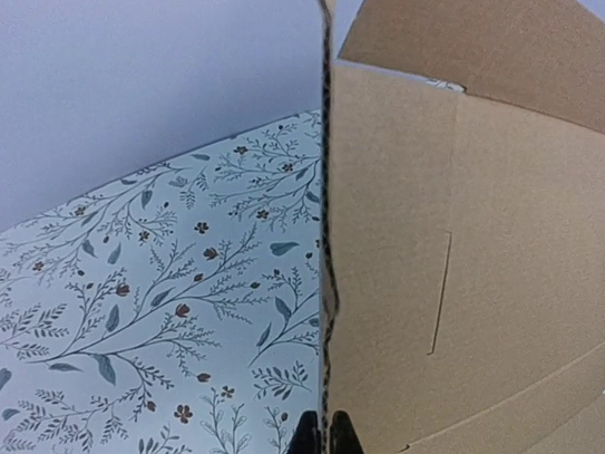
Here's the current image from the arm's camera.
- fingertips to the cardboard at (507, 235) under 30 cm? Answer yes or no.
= Yes
